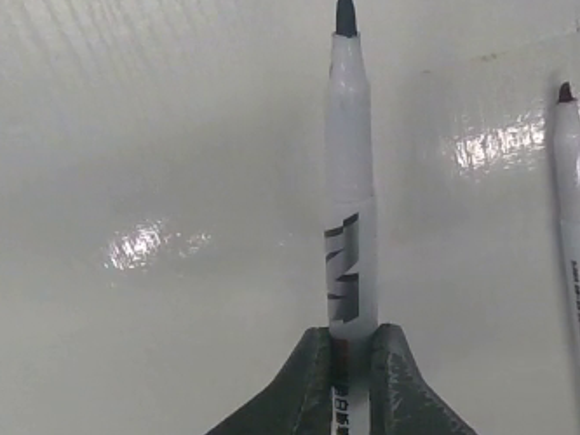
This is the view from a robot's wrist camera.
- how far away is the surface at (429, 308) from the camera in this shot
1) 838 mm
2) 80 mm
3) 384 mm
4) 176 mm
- 4
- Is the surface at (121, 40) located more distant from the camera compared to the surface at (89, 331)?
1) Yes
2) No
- 2
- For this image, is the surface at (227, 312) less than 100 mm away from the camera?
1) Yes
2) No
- 2
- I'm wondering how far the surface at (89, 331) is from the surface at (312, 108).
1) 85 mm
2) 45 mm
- 1
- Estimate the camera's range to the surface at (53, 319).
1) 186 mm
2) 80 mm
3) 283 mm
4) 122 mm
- 1
